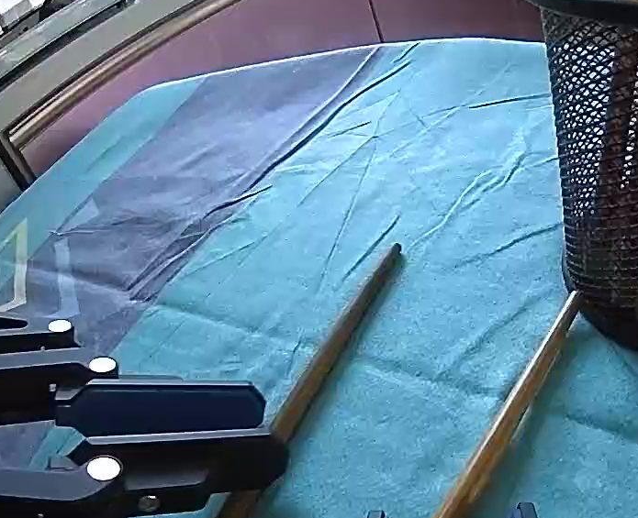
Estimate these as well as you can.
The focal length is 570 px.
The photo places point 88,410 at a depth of 0.141 m.
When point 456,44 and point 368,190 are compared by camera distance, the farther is point 456,44.
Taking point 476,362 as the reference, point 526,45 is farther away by 0.151 m.
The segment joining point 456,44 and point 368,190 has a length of 0.148 m.
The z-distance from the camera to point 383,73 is 0.334 m.
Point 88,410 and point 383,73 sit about 0.265 m from each other.
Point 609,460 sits 0.116 m from the camera.
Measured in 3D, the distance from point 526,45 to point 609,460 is 0.266 m.
